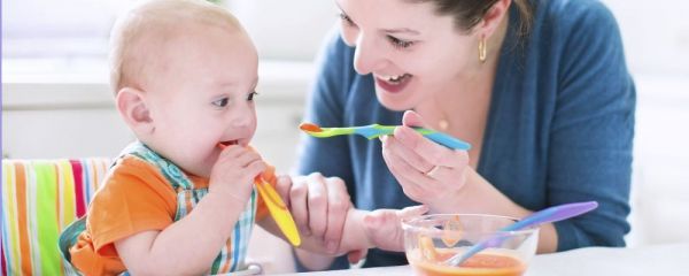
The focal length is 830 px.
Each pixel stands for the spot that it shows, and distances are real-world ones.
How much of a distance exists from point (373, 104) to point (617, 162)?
1.50 ft

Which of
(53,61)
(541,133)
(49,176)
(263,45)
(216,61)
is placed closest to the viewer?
(216,61)

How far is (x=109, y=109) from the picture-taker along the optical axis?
6.77ft

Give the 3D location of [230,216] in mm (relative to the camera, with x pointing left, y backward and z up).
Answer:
(144, -1045, -99)

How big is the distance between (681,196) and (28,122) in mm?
1674

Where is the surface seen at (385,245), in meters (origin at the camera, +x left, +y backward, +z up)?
(-0.06, -1.27, -0.16)

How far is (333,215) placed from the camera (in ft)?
4.14

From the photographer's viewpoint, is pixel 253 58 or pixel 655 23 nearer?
pixel 253 58

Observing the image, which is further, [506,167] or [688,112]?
[688,112]

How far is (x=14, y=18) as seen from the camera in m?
2.46

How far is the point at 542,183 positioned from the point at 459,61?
0.28 metres

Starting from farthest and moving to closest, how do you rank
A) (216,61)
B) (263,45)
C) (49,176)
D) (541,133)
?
(263,45) → (541,133) → (49,176) → (216,61)

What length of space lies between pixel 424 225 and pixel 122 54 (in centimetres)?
44

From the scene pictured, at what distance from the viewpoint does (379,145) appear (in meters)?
1.58

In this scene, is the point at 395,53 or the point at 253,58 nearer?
the point at 253,58

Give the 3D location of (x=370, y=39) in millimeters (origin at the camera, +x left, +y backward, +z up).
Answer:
(-40, -1281, 152)

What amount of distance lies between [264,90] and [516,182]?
1083 millimetres

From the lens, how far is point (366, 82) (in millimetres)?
1591

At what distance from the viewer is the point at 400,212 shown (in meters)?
1.20

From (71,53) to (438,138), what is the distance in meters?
1.80

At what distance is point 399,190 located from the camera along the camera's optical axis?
5.19ft

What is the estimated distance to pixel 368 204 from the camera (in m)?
1.62

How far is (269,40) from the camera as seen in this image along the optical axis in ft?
9.66
